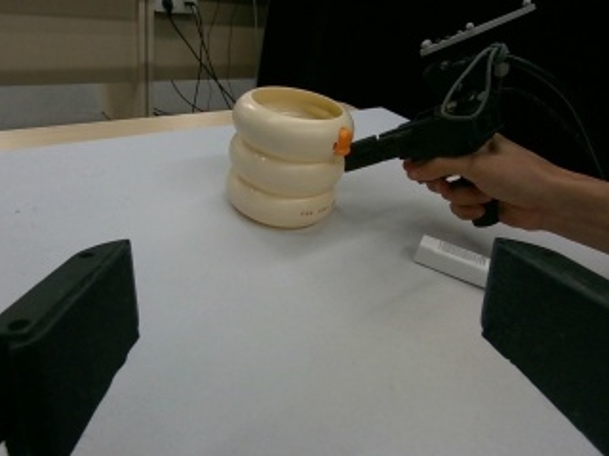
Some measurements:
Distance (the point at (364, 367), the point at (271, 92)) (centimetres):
24
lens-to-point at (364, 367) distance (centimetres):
26
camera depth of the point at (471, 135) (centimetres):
33
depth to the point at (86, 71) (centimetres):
154
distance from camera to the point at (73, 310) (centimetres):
7
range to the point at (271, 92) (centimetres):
37
